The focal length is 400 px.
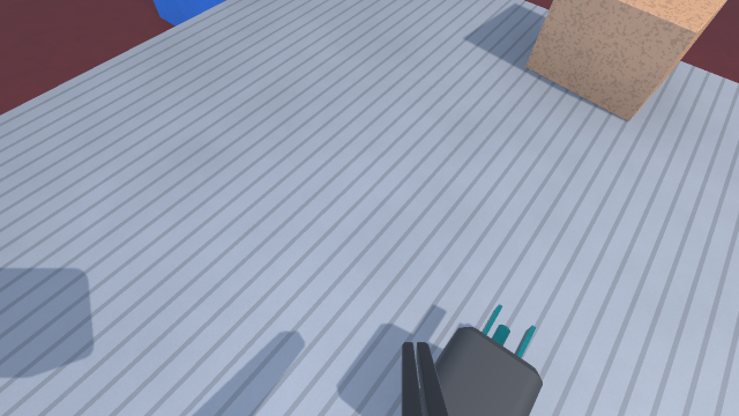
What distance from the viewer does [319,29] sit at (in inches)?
11.01

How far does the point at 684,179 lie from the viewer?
8.40 inches

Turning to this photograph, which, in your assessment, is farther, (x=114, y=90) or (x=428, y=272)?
(x=114, y=90)

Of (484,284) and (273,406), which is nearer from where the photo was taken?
(273,406)

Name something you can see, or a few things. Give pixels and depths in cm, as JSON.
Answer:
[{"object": "box", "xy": [618, 46], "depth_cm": 21.7}, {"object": "charger", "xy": [486, 373], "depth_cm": 11.9}]

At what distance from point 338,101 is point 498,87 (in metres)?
0.10

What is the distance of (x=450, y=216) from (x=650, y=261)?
9.3 cm

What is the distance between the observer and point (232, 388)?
14.7 cm

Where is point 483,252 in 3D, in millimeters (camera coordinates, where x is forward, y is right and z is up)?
(184, 53, -21)

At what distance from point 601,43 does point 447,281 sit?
164 mm

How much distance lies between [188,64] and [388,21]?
0.462 ft

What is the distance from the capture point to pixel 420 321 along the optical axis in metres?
0.16

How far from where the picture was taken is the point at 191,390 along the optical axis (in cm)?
14.6

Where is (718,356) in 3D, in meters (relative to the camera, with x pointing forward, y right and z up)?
(0.161, 0.141, -0.060)

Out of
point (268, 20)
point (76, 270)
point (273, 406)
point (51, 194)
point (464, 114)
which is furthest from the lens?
point (268, 20)

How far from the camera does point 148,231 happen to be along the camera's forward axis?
0.601 feet

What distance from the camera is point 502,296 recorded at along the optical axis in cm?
17.2

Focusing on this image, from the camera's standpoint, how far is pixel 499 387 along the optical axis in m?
0.12
